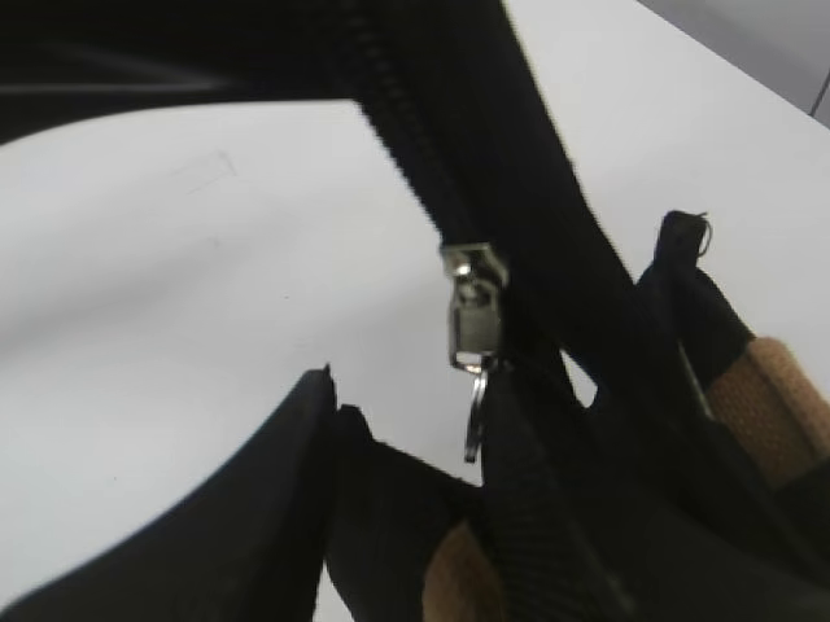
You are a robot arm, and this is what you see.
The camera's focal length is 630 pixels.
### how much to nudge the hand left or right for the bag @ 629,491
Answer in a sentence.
To be in line with the bag, the fingertips should slide 2.6 cm to the right.

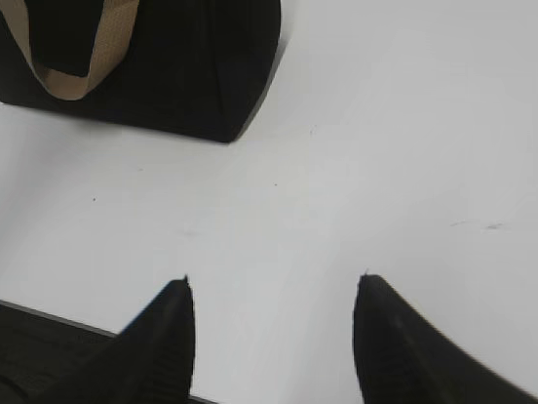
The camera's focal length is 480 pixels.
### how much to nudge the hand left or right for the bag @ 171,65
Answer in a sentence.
To be in line with the bag @ 171,65, the fingertips should slide 7.5 cm to the left.

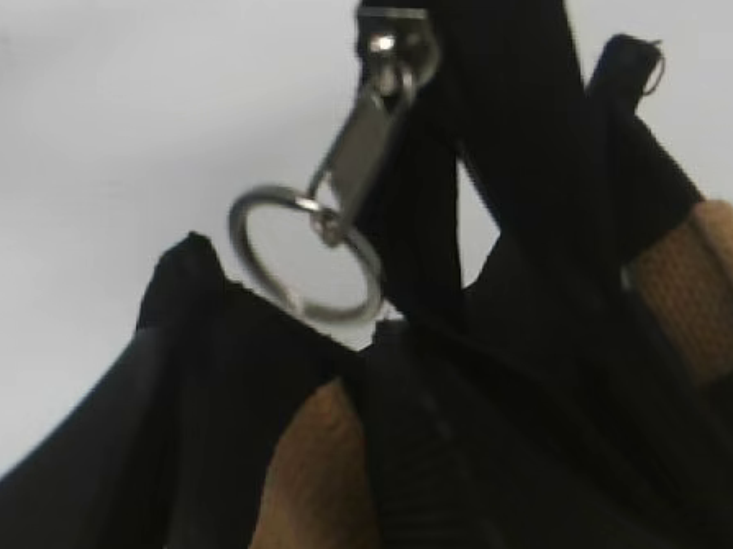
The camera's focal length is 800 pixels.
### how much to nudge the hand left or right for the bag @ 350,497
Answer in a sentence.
To be in line with the bag, the fingertips should slide 1.0 cm to the right.

